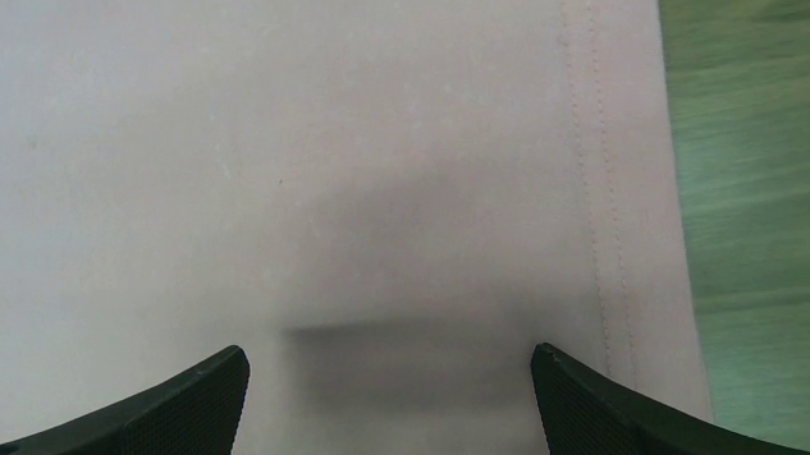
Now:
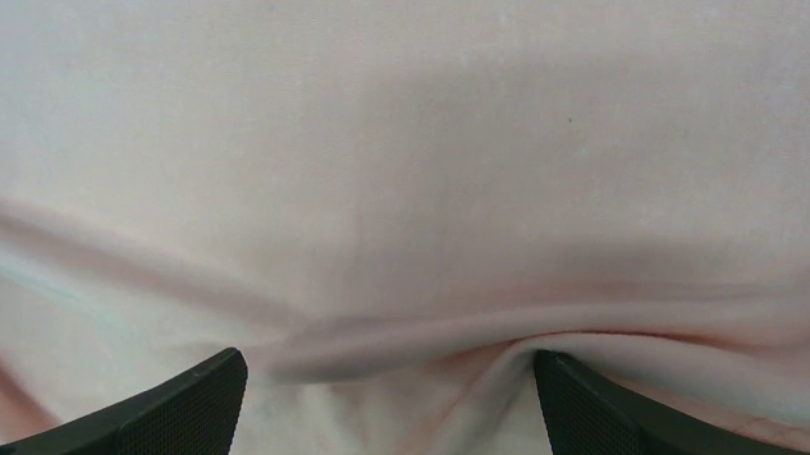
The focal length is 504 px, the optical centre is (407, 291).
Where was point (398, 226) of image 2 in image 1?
[251, 328]
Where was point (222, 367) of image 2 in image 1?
on the gripper
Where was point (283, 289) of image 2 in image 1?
hidden
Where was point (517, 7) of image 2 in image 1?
[321, 135]
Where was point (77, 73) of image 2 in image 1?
out of view
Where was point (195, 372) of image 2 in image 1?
on the gripper
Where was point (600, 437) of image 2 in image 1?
on the gripper
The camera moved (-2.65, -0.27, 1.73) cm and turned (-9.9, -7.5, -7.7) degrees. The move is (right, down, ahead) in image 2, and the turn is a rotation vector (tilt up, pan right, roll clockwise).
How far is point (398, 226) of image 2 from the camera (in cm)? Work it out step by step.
In image 1: (251, 328)
Lens distortion: small
Corrected for the turn = (251, 328) rotated by (9.9, 7.5, 7.7) degrees = (323, 225)
Parallax in x = 323 - 398 = -75 px
Pixels from centre = 323 - 407 = -84 px
Depth = (focal length * move right - pixels from centre * move ahead) / parallax = (504 * (-2.65) - (-84) * 1.73) / (-75) = (-1335.6 - (-145.32)) / (-75) = -1190.28 / (-75) = 15.9 cm
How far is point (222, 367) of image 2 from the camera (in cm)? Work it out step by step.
In image 1: it moves with the camera, so can't triangulate
Depth by eye ≈ 13.1 cm
